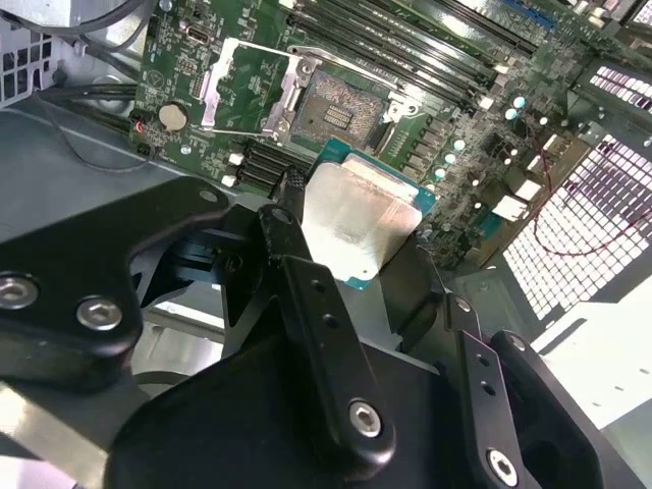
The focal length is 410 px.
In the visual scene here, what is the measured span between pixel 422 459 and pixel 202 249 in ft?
0.222

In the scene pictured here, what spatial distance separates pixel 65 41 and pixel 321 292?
311 millimetres

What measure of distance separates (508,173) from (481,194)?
1.05 inches

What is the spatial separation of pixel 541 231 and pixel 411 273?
208 mm

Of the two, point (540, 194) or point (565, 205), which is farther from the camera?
point (540, 194)

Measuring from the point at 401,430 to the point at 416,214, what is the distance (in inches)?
3.30

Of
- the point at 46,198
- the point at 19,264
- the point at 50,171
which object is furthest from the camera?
the point at 50,171

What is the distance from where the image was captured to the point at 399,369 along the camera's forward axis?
8.6 cm

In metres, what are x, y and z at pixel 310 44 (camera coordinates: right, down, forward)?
(-0.009, -0.135, 0.274)

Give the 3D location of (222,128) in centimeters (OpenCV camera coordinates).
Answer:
(-7.8, -8.7, 31.0)

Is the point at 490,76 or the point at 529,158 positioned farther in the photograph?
the point at 529,158

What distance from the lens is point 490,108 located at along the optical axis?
295 mm

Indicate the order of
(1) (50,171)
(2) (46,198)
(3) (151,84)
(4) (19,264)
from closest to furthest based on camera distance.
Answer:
(4) (19,264)
(2) (46,198)
(1) (50,171)
(3) (151,84)

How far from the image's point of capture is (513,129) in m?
0.303

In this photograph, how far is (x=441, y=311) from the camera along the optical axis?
0.114m

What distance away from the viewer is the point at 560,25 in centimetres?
25.6

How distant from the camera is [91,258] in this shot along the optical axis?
6.9 cm

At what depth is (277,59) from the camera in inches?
11.03

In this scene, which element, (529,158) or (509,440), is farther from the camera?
(529,158)

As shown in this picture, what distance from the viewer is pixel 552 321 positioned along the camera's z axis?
25.4 centimetres

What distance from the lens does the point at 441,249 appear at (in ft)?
1.216

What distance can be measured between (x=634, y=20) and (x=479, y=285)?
0.612ft

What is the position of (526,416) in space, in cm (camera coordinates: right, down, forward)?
(5.0, 4.3, 9.8)
